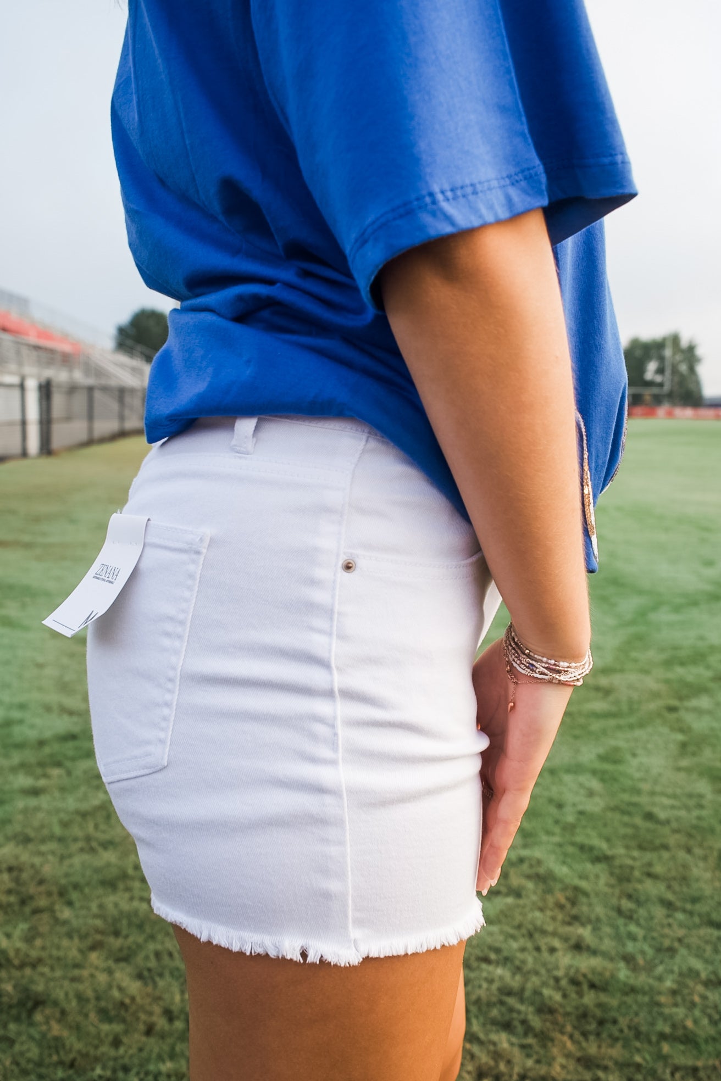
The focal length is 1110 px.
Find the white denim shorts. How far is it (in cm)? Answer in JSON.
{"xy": [295, 692], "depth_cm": 62.1}
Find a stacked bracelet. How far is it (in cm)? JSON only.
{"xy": [542, 663], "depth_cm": 68.4}
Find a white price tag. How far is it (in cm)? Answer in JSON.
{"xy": [101, 576], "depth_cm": 70.6}
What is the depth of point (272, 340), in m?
0.66
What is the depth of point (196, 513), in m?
0.65
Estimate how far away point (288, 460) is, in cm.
64.1
